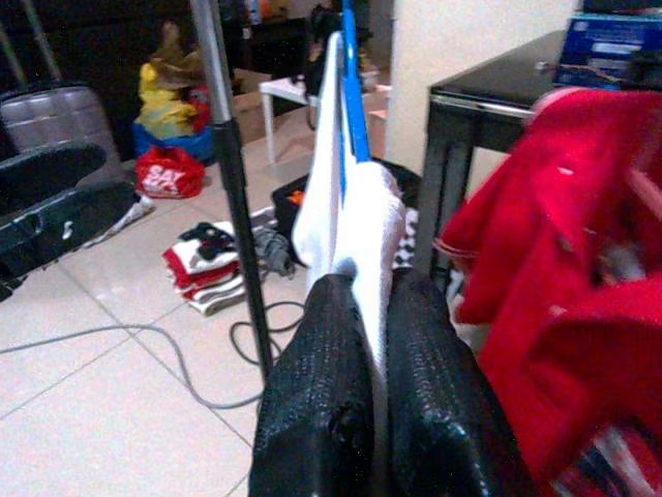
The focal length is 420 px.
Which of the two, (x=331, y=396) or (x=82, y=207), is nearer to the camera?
(x=331, y=396)

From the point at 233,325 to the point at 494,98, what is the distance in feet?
3.061

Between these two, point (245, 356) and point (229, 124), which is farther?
point (245, 356)

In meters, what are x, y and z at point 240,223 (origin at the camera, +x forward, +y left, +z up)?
(0.500, 0.103, 0.027)

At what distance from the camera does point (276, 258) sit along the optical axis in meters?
1.357

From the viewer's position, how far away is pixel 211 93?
421mm

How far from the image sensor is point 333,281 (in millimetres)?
80

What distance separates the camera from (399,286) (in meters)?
0.079

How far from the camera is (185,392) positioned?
3.478 feet

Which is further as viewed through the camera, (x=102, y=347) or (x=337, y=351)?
(x=102, y=347)

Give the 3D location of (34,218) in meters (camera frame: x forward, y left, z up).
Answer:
(0.175, 0.123, 0.011)

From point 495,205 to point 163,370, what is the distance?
102.4cm

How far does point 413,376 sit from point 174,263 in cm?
131.9

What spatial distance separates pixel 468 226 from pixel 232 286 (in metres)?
1.004

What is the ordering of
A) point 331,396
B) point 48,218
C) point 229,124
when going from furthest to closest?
1. point 229,124
2. point 48,218
3. point 331,396

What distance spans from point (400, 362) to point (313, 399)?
0.051 feet

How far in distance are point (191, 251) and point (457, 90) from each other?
0.911 m

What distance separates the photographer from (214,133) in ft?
1.442

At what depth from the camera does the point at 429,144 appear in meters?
0.708

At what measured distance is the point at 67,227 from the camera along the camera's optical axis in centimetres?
18.6

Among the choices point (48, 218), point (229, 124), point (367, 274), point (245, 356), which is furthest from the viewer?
point (245, 356)

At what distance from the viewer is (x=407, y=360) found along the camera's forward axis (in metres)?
0.064

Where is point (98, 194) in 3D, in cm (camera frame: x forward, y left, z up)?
(19.6, 10.7, 2.4)
